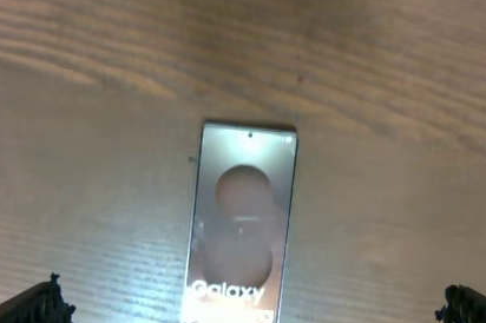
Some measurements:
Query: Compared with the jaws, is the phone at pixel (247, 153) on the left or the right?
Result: The answer is left.
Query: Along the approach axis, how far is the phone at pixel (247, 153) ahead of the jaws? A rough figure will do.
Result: Close to 8 in.
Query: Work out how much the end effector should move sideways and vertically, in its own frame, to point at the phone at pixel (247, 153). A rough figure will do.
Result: The gripper should go 1 in to the left and 2 in down.
